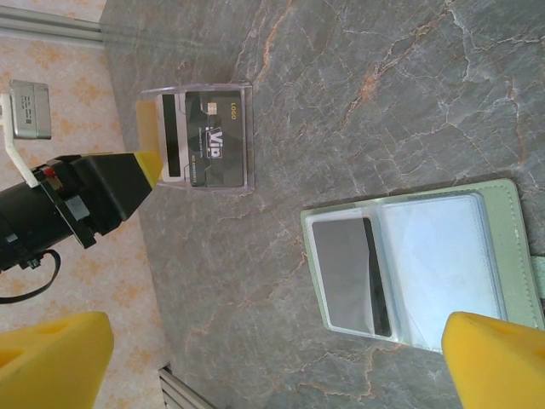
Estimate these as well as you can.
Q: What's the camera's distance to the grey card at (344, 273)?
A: roughly 25.3 cm
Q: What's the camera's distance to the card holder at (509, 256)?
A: roughly 17.4 cm
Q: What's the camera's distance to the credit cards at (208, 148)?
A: roughly 33.0 cm
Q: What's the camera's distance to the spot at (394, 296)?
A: roughly 22.8 cm
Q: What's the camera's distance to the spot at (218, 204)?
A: roughly 40.1 cm
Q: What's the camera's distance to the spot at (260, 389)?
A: roughly 39.8 cm
